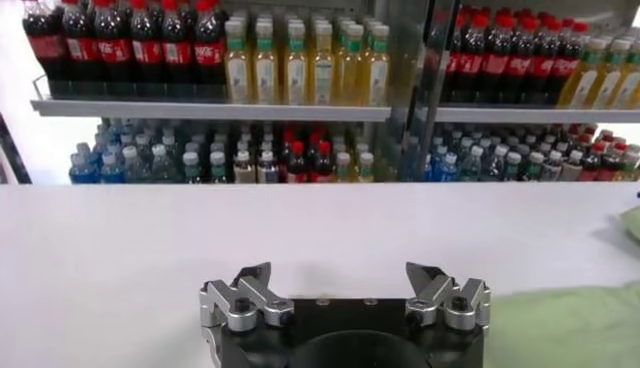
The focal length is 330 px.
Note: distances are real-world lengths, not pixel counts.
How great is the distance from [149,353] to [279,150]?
0.808m

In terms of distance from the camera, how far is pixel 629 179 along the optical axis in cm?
111.0

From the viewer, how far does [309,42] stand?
2.752ft

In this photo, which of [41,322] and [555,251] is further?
[555,251]

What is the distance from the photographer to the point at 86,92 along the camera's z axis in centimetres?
80.3

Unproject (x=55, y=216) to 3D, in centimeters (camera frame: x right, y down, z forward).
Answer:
(-25.4, 2.6, 31.3)

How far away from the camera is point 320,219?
33.4 centimetres

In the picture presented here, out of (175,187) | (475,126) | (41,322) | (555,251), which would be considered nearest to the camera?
(41,322)

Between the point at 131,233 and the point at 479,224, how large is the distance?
1.121 ft

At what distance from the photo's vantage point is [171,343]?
21.3 centimetres

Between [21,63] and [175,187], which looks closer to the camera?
[175,187]

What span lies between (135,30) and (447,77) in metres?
0.788

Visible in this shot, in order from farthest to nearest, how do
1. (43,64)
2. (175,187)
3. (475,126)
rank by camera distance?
(475,126) → (43,64) → (175,187)

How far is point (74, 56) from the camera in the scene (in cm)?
75.7

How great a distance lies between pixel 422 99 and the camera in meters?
0.795

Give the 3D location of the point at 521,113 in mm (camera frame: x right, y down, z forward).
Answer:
(579, -217, 940)

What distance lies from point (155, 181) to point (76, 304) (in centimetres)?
73.7

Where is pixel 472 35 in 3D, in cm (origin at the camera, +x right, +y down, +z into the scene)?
(40.0, -40.2, 85.8)

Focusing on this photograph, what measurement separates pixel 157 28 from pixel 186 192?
1.951ft

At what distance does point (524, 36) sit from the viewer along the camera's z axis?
0.873 m

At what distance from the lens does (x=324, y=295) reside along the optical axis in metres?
0.253

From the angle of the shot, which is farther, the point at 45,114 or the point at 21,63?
the point at 21,63

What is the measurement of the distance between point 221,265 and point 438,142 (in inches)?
38.89
